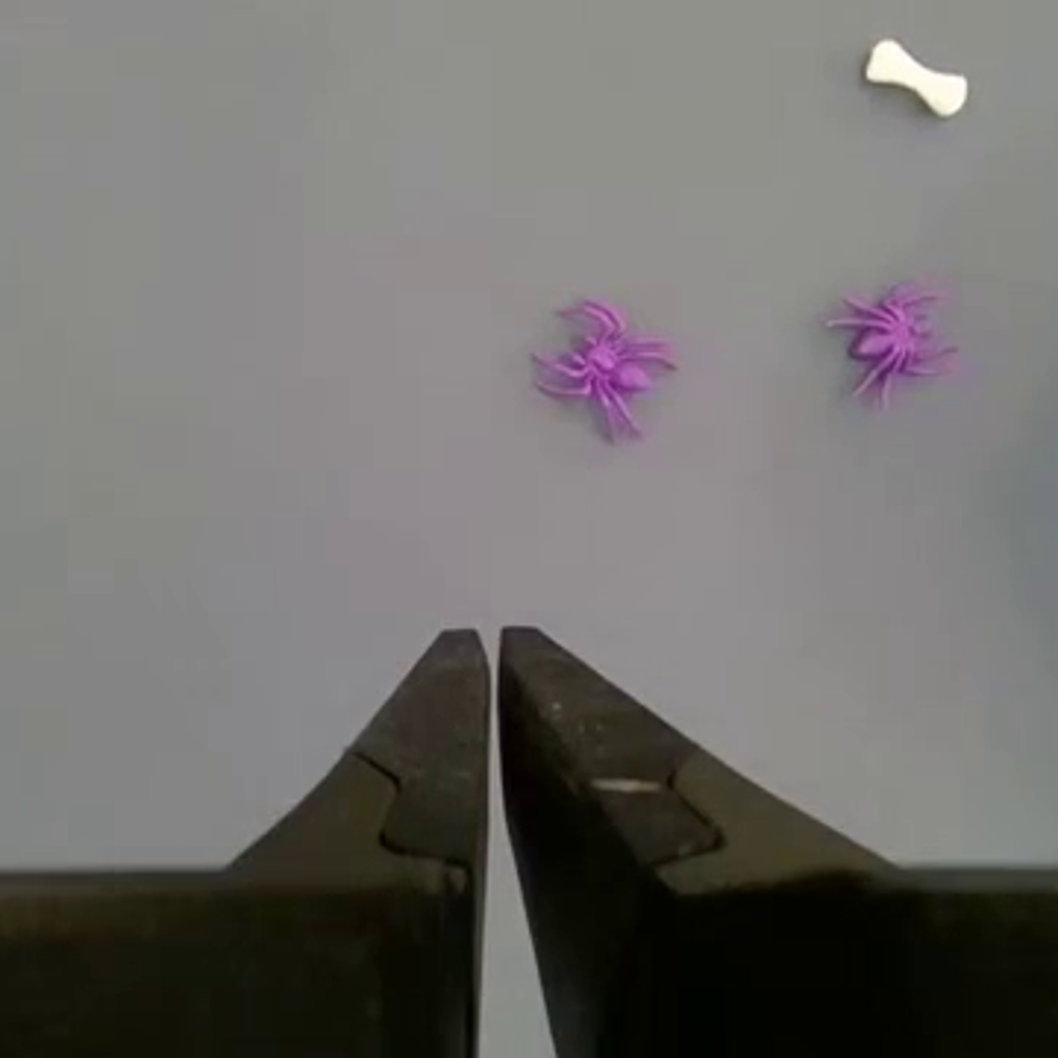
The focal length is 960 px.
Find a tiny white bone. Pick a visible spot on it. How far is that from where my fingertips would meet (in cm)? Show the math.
Where the fingertips would meet: pixel (486, 691), depth ≈ 10.9 cm
Tiny white bone: pixel (915, 77), depth ≈ 22.6 cm
Forward = object depth − fingertip depth = 22.6 − 10.9 = 11.7 cm
Right of the fingertips ≈ 11.4 cm
Down from the fingertips ≈ -12.6 cm
Total distance = √(forward² + right² + down²) = √(11.7² + 11.4² + (-12.6)²) = 20.6 cm
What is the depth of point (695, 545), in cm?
22.0
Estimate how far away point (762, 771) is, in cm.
22.2
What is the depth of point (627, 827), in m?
0.064
